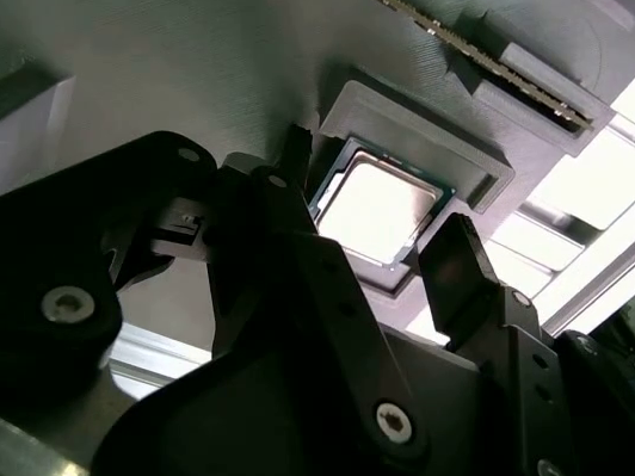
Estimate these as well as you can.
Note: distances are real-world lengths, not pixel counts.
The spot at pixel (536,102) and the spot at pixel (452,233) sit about four centimetres from each other.
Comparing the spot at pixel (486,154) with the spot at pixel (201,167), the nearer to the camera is the spot at pixel (201,167).
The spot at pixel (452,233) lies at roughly fourteen centimetres from the camera.
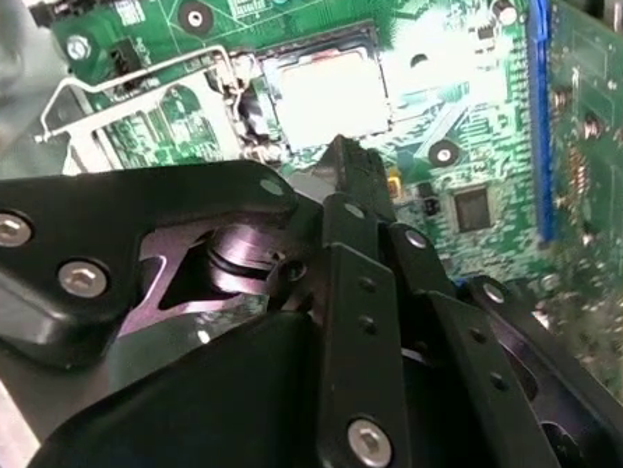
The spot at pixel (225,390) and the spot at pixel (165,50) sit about fifteen centimetres from each other.
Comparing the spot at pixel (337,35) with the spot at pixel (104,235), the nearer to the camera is the spot at pixel (104,235).
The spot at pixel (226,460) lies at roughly six centimetres from the camera.
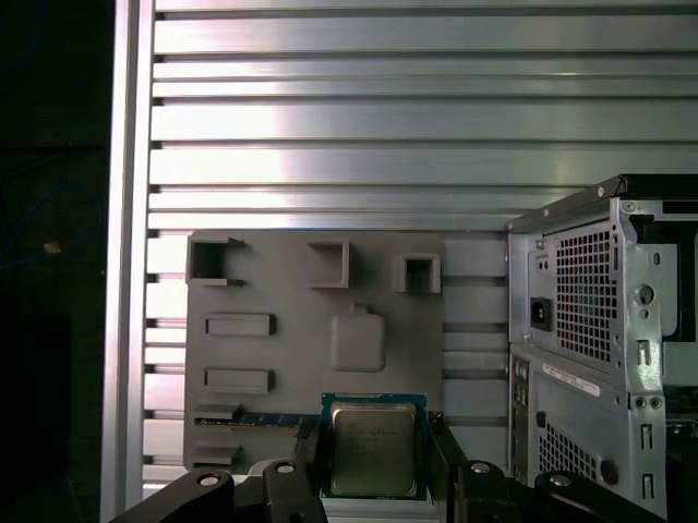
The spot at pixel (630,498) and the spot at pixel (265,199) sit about thirty-two centimetres from each other.
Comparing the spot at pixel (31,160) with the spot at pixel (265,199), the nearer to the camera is the spot at pixel (265,199).
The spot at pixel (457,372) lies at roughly thirty-seven centimetres from the camera.
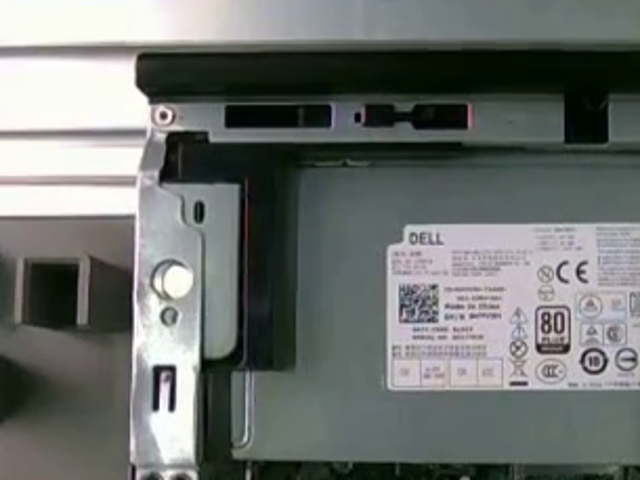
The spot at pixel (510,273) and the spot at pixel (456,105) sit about four centimetres from each other.
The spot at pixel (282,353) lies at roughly twenty-one centimetres from the camera.
